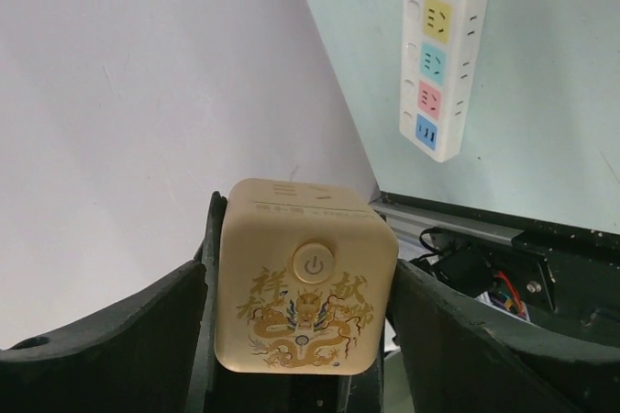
**Question:** What distance is the white power strip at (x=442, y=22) from the robot's fingertips?
**Answer:** approximately 30.2 centimetres

